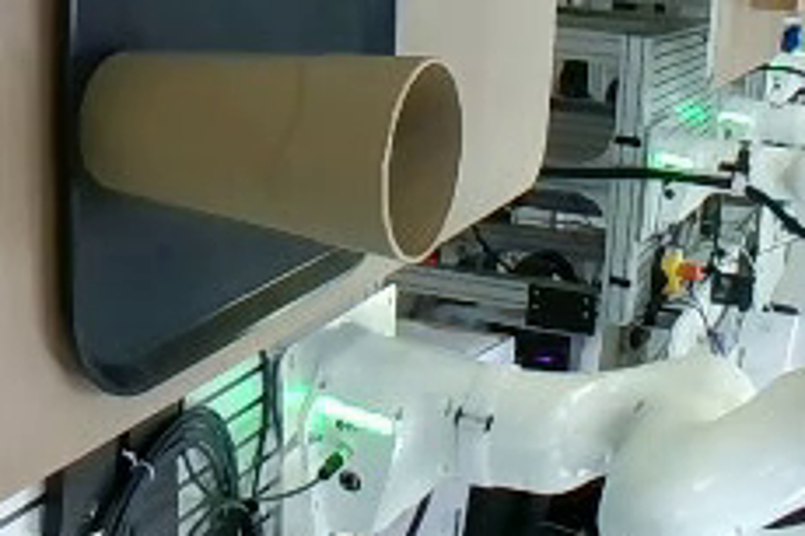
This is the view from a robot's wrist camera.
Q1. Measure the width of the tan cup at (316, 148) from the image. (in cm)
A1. 7.0 cm.

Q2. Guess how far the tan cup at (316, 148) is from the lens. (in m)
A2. 0.501 m.

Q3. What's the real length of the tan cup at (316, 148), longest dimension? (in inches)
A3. 6.6 in.

